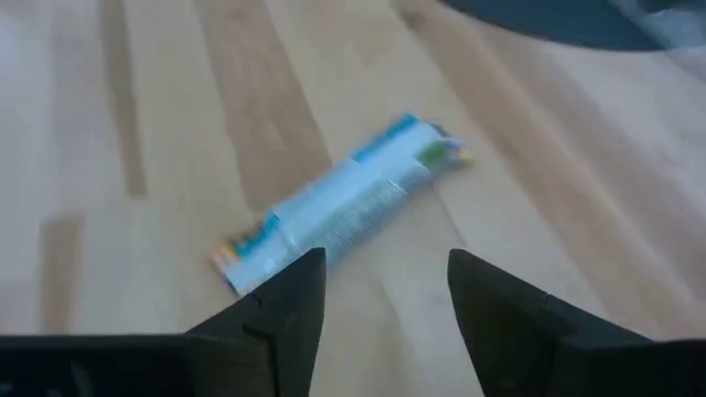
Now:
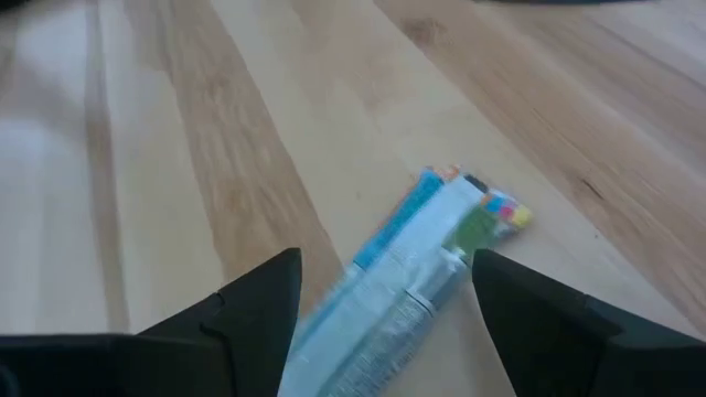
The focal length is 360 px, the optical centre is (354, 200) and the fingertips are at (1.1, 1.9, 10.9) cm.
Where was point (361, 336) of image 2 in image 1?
[352, 199]
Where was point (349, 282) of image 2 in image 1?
[346, 167]
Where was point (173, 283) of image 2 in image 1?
[189, 160]
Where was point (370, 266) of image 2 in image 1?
[361, 160]
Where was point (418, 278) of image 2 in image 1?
[395, 174]
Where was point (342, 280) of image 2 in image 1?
[341, 165]
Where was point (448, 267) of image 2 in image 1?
[416, 171]
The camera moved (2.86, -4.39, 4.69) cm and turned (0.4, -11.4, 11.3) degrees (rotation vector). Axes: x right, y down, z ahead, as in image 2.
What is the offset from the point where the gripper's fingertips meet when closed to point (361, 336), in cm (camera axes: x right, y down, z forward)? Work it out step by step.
Same point in image 1: (352, 199)
Lens distortion: small
Without the rotation = (352, 199) rotated by (-0.4, 11.4, -11.3) degrees = (424, 195)
Shift in y = 195 - 336 = -141 px
Pixels from centre = 195 - 200 = -5 px
Depth = (focal length × move down - pixels from centre × move ahead) / shift = (360 × (-4.39) - (-5) × 4.69) / (-141) = (-1580.4 - (-23.45)) / (-141) = -1556.95 / (-141) = 11.0 cm
Right of the camera = (x - centre x) × depth / focal length = (361 - 354) × 11.0 / 360 = 0.2 cm
Down from the camera = (y - centre y) × depth / focal length = (336 - 200) × 11.0 / 360 = 4.2 cm
Offset = (right, down, depth) - fingertips = (0.2, 4.2, 11.0) - (1.1, 1.9, 10.9) = (-0.9, 2.3, 0.1) cm
Between the fingers? no
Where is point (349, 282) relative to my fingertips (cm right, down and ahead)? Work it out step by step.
Same point in image 1: (346, 167)
Lens distortion: small
Without the rotation = (346, 167) rotated by (-0.4, 11.4, -11.3) degrees = (412, 164)
Shift in y = 164 - 282 = -118 px
Pixels from centre = 164 - 200 = -36 px
Depth = (focal length × move down - pixels from centre × move ahead) / shift = (360 × (-4.39) - (-36) × 4.69) / (-118) = (-1580.4 - (-168.84)) / (-118) = -1411.56 / (-118) = 12.0 cm
Right of the camera = (x - centre x) × depth / focal length = (349 - 354) × 12.0 / 360 = -0.2 cm
Down from the camera = (y - centre y) × depth / focal length = (282 - 200) × 12.0 / 360 = 2.7 cm
Offset = (right, down, depth) - fingertips = (-0.2, 2.7, 12.0) - (1.1, 1.9, 10.9) = (-1.3, 0.8, 1.1) cm
Between the fingers? maybe
